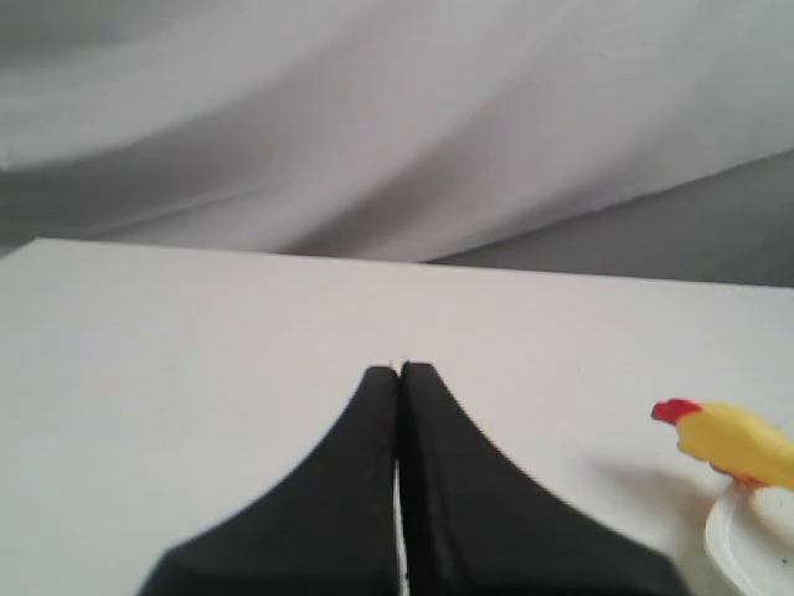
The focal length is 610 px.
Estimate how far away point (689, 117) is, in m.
0.80
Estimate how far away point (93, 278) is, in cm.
65.6
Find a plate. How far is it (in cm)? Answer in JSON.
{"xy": [751, 522], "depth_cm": 36.7}
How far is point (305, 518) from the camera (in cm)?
6.4
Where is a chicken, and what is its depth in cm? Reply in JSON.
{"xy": [723, 435], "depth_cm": 36.4}
